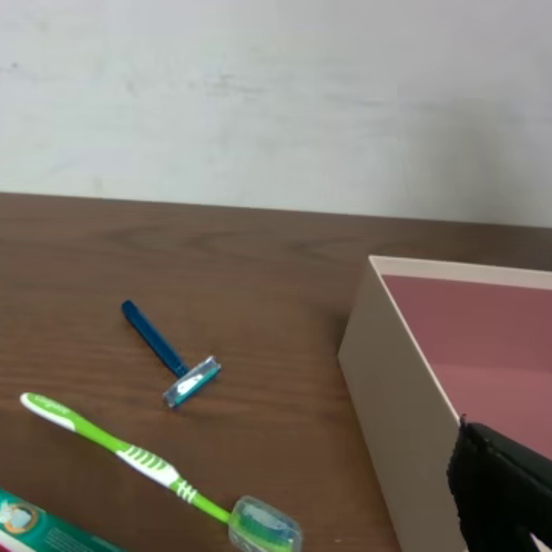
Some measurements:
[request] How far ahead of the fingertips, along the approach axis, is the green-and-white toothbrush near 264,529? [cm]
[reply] Around 9.1 cm forward.
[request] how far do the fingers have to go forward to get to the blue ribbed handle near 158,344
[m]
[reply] Approx. 0.239 m.
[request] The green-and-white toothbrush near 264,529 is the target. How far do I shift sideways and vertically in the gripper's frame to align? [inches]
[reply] Shift 1.1 in right and 5.6 in down.
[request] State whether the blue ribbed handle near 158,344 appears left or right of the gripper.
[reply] I'm going with left.
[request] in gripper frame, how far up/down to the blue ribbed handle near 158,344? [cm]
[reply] It's 13.5 cm down in the gripper's frame.
